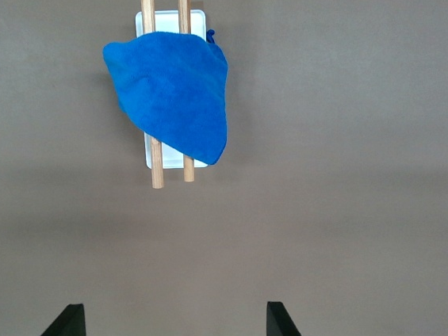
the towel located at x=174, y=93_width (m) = 0.139
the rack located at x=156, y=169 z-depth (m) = 0.398
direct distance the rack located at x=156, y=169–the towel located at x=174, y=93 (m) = 0.098
